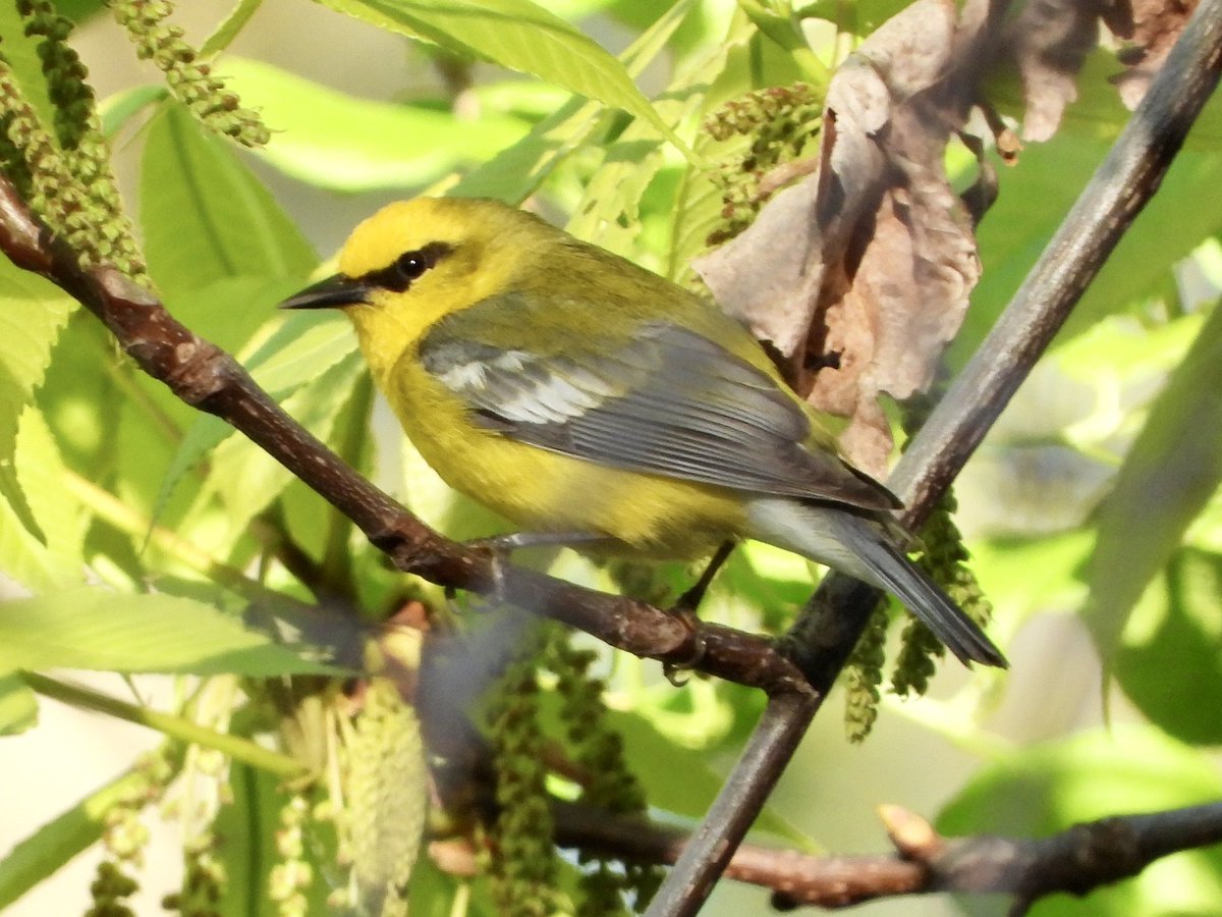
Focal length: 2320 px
<question>What's the distance to the green catkin seen at column 940, row 569 from the camera position? Answer in millimetres.</question>
<answer>296 mm.</answer>
<question>What's the distance to the bird seen at column 609, row 402 from the camera position? Answer in millimetres.</question>
<answer>353 mm.</answer>
<question>What's the distance to the point at column 195, row 198 from the camera position? Answer in millimetres.</question>
<answer>338 mm.</answer>
<question>What's the distance to the point at column 362, row 254 from the camera position? Answer in millimetres.</question>
<answer>368 mm.</answer>
<question>What's the distance to the point at column 453, row 435 from the camera position? Answer in millimetres.</question>
<answer>349 mm.</answer>
